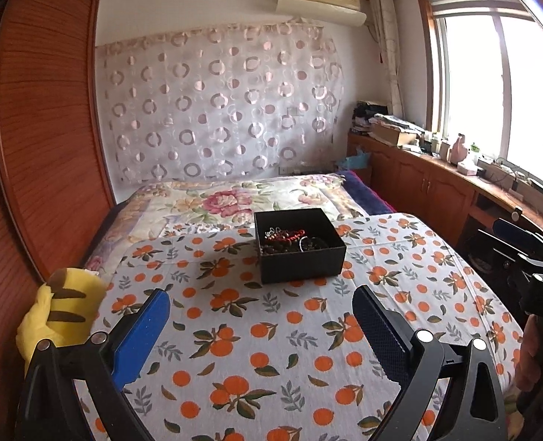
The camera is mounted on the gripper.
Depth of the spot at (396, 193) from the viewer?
1.66 meters
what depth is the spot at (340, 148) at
2.23 meters
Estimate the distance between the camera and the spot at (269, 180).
1.45 meters
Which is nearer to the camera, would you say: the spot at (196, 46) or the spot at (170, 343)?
the spot at (170, 343)
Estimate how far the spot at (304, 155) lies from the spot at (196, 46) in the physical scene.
1.49 meters
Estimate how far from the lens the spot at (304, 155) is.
2.20 meters
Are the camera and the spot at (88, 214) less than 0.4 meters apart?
no
